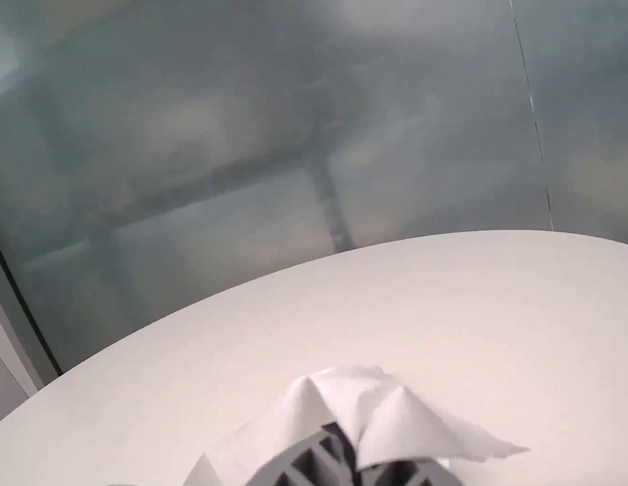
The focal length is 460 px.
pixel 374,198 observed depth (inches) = 39.0
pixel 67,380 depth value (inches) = 28.7
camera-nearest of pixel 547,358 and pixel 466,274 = pixel 547,358
